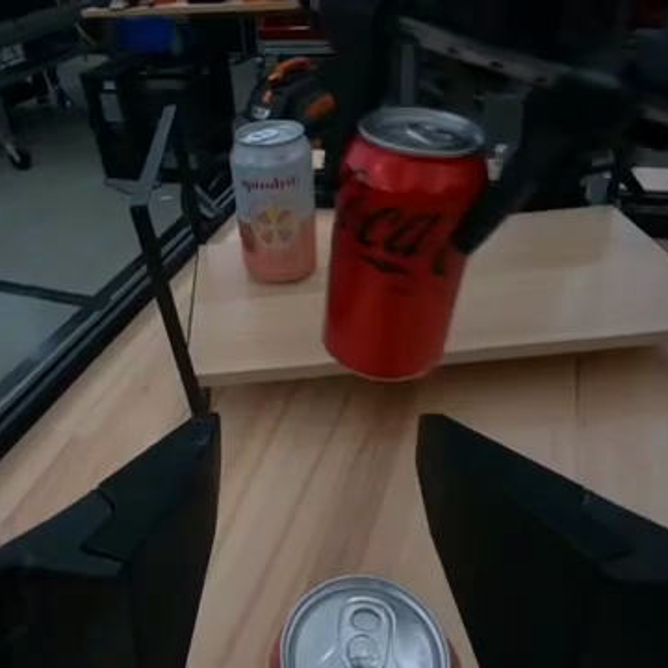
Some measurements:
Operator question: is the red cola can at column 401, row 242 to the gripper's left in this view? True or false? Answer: false
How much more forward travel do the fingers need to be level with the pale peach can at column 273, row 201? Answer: 38.3 cm
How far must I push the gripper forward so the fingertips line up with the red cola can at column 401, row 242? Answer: 16.5 cm
